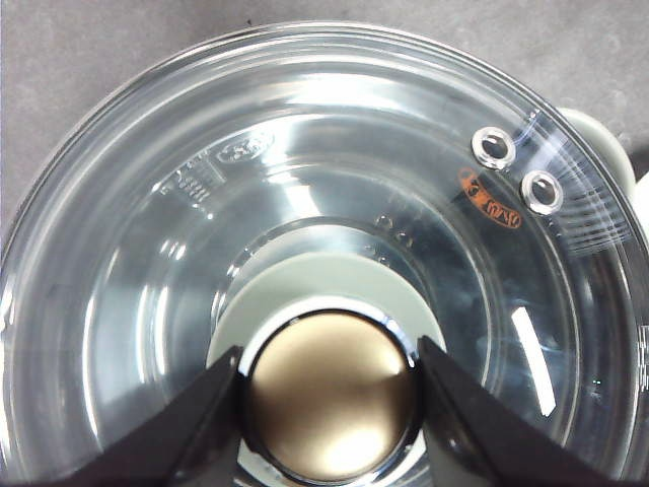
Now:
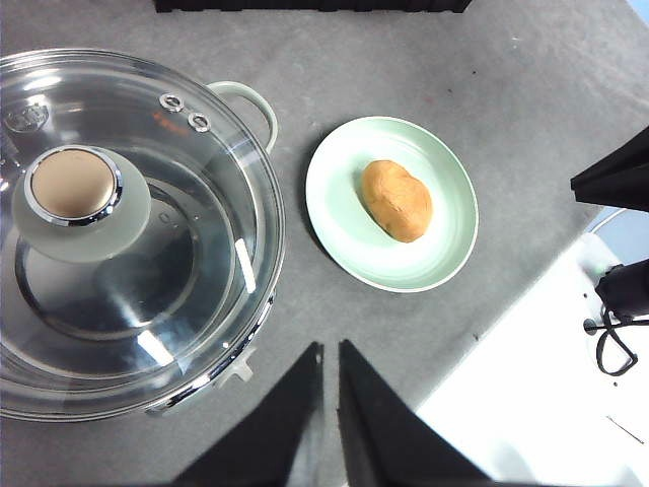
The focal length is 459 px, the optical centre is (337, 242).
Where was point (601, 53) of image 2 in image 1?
out of view
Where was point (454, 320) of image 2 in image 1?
out of view
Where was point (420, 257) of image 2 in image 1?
out of view
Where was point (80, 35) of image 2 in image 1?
out of view
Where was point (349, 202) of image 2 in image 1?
out of view
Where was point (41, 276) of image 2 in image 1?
hidden
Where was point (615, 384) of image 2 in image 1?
out of view
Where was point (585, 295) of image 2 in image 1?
out of view
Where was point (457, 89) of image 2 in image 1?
out of view
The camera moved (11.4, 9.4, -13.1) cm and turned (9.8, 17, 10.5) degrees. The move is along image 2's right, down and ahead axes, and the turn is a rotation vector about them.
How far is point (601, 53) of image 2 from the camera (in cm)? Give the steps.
In image 1: out of view, so can't triangulate
Depth ≈ 71.6 cm
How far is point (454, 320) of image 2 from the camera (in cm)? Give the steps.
In image 1: out of view, so can't triangulate
Depth ≈ 50.5 cm
